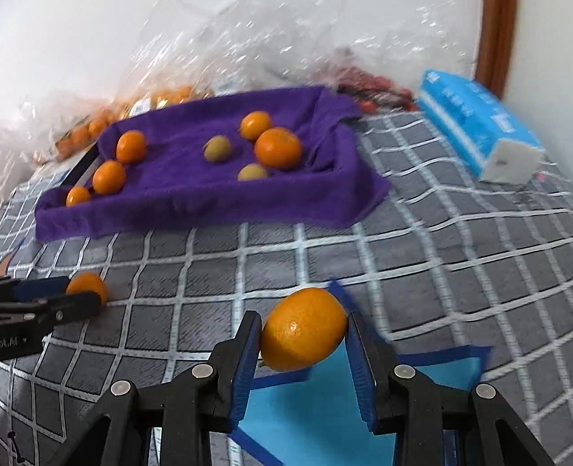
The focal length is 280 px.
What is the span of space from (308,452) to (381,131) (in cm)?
30.8

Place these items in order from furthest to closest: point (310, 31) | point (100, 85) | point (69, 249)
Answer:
point (100, 85) → point (310, 31) → point (69, 249)

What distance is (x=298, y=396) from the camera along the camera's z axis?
0.401ft

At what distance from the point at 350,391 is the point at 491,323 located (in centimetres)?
9.6

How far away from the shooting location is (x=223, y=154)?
264mm

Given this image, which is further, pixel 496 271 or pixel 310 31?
pixel 310 31

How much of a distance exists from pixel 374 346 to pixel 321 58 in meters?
0.356

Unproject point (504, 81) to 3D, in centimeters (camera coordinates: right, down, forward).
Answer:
(42.3, -31.3, 36.1)

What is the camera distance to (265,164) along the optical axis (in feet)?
0.797

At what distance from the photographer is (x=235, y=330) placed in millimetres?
155

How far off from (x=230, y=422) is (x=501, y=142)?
0.270 metres

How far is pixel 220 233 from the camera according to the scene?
0.687 feet

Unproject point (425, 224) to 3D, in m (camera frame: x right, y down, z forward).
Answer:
(0.102, -0.007, 0.185)

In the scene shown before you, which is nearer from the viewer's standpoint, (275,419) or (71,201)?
(275,419)

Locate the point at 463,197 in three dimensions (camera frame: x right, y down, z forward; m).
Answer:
(0.149, -0.033, 0.200)

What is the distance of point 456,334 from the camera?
0.425ft

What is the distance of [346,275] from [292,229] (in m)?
0.055

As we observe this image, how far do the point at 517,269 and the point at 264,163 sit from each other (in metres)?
0.226

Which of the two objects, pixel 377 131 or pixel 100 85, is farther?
pixel 100 85

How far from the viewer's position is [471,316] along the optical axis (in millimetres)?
134

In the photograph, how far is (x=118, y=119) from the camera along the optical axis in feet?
1.361

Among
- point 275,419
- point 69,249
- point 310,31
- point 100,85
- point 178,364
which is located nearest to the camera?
point 275,419

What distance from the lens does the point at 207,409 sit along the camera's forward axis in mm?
62
